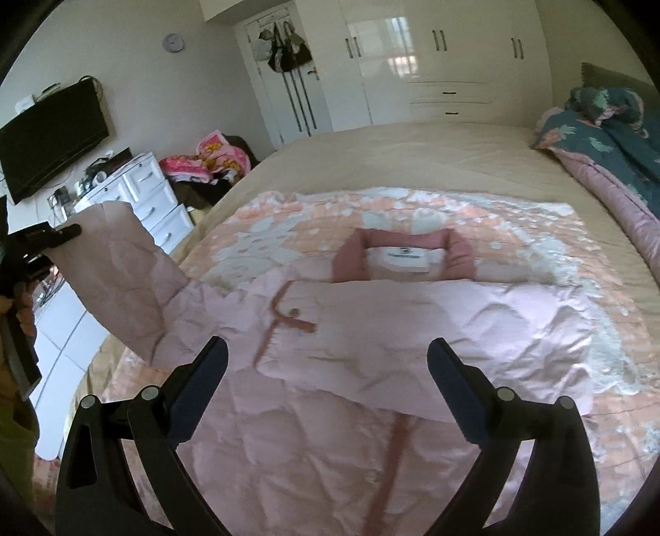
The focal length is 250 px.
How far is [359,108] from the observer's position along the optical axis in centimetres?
205.5

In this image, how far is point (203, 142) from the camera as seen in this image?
1851mm

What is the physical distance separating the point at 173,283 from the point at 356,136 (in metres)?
1.17

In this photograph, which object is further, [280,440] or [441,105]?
[441,105]

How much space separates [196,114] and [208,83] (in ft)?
1.45

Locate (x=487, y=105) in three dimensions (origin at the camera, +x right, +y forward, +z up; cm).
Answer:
(150.2, 163.7, 155.8)

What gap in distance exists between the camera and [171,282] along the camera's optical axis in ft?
1.43

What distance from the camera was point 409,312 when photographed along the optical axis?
27.9cm

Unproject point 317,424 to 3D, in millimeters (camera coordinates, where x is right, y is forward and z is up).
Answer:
(-12, 240, -168)

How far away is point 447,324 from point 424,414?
0.10 metres

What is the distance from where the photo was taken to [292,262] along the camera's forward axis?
1.509 feet

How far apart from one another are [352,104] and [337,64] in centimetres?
43.4

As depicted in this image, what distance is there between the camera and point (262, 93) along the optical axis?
2.57m

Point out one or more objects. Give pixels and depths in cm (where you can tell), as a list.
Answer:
- quilted jacket (413,330): 26.0 cm
- blanket (536,231): 39.0 cm
- quilt (611,140)
- darker rose collar (412,239): 42.0 cm
- bed (413,157): 81.9 cm

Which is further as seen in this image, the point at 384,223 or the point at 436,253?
the point at 384,223

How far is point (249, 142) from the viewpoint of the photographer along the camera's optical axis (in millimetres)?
2605

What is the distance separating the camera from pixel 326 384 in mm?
259
